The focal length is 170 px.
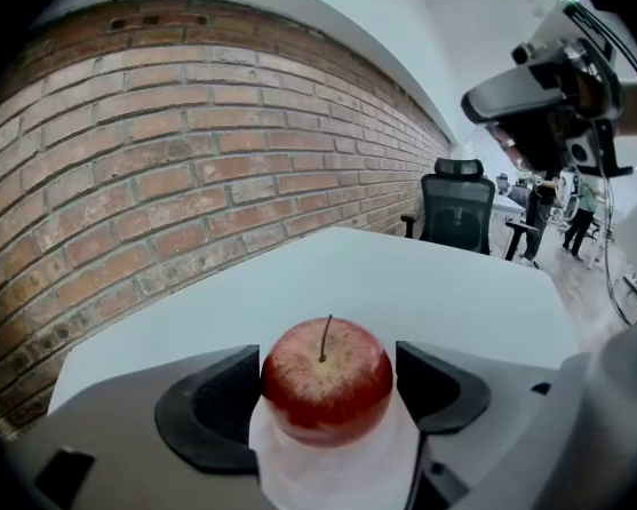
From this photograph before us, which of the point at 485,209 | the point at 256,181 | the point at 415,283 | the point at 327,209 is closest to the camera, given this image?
the point at 415,283

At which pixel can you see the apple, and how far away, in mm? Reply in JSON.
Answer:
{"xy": [328, 381], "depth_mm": 62}

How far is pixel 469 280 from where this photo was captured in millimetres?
220

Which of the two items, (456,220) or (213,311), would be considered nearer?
(213,311)

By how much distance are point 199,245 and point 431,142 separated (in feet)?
6.18

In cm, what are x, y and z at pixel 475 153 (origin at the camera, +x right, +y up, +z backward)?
(255.9, 176.4, -200.8)

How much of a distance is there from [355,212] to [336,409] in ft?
2.16

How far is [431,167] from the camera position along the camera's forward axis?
1339mm

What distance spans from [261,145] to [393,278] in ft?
1.34

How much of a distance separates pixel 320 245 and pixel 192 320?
1.040 feet

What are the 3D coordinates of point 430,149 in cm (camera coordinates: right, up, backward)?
(99.1, 98.4, -125.4)

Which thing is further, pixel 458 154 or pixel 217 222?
pixel 458 154

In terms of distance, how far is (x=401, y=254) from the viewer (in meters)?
0.33

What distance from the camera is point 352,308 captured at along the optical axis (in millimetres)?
221

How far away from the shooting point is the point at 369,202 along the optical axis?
718 mm

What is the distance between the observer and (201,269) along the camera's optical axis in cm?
33.5

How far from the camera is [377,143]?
680 millimetres

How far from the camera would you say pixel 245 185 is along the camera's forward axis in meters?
0.37
